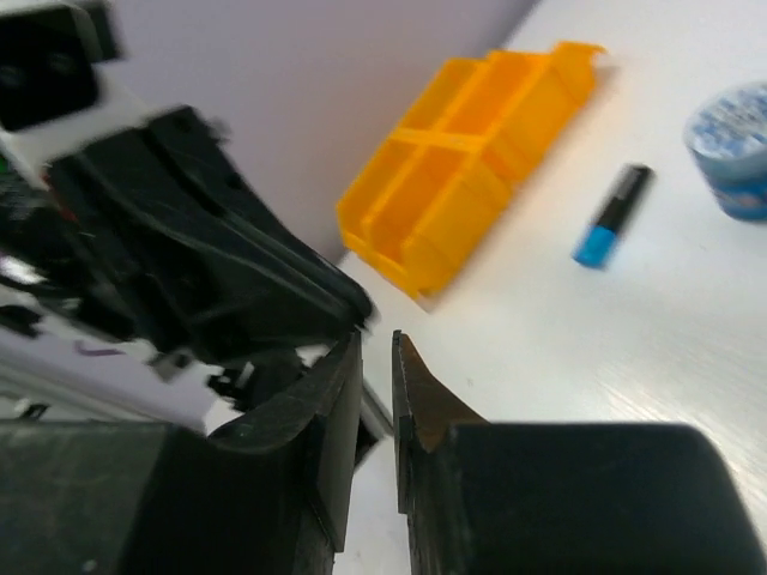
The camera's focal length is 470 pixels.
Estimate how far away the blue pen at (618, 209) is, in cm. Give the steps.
Physical span ≈ 10.8 cm
Opposite edges: (585, 265), (645, 165)
Apparent span = √((645 − 585)² + (265 − 165)²) = 117 px
Distance from the camera = focal length × physical span ÷ apparent span = 470 × 10.8 ÷ 117 = 43.4 cm
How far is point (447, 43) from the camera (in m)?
0.786
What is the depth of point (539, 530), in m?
0.030
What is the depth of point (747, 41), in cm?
42.6
